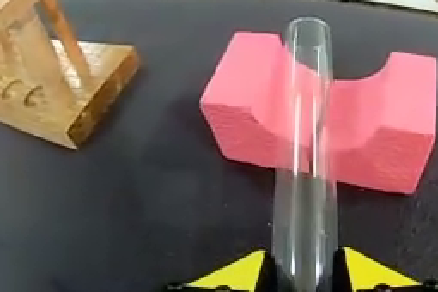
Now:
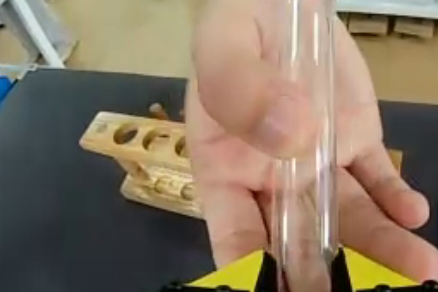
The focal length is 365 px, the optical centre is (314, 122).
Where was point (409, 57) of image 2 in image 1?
hidden
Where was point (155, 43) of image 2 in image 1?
hidden
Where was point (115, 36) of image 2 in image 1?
hidden
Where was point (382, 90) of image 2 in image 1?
hidden
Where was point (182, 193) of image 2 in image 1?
out of view
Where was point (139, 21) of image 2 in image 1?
out of view
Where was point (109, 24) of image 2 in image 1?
out of view
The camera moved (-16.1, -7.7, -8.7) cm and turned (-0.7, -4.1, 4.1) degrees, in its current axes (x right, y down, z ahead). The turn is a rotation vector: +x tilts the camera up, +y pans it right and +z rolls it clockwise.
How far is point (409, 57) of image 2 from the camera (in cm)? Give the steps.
Same point in image 1: hidden, so can't triangulate
Estimated depth ≈ 150.4 cm
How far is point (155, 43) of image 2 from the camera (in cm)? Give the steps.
Same point in image 1: hidden, so can't triangulate
Estimated depth ≈ 186.6 cm
